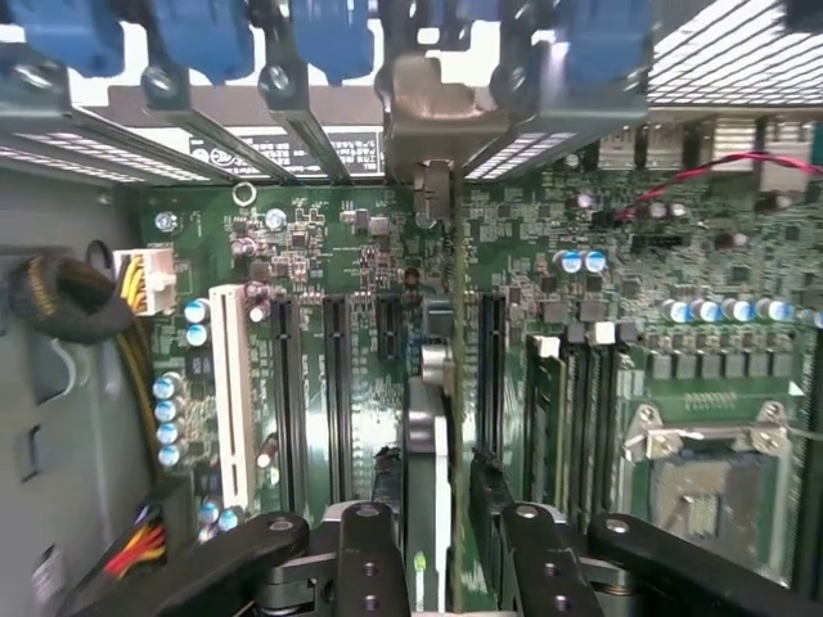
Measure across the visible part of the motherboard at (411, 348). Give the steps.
True size ≈ 27.1 cm
Opposite edges: (153, 329), (806, 379)
Apparent size = √((806 − 153)² + (379 − 329)²) = 655 px
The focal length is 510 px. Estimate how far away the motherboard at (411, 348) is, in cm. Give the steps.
Depth = focal length × true size / apparent size = 510 × 27.1 / 655 = 21.1 cm
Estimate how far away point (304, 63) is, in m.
0.084
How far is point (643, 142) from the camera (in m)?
0.183
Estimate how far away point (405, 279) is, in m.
0.199
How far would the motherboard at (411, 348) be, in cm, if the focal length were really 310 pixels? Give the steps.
Depth = focal length × true size / apparent size = 310 × 27.1 / 655 = 12.8 cm
